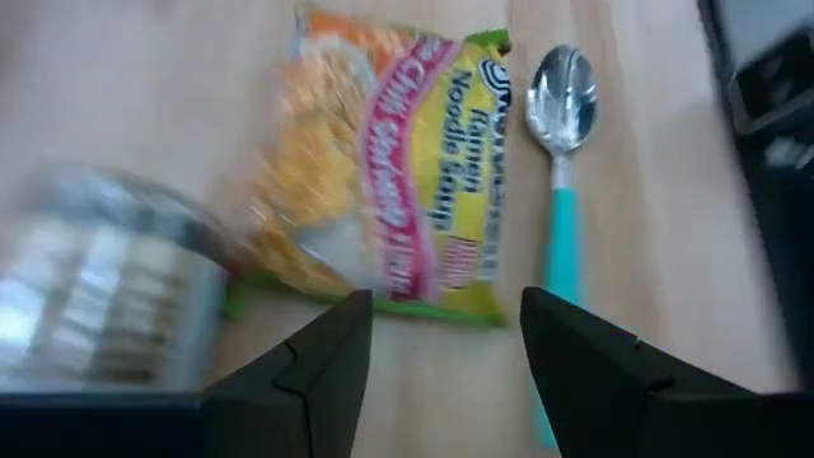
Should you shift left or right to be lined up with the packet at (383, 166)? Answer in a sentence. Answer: The lateral correction needed for the packet at (383, 166) is to the left.
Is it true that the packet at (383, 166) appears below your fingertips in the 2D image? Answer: No.
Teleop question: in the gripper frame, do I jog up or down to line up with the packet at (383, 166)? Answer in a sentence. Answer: In the gripper frame, the vertical direction toward the packet at (383, 166) is up.
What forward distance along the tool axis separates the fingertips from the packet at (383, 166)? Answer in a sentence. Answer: Along where the gripper points, the separation between its tips and the packet at (383, 166) is 0.057 m.
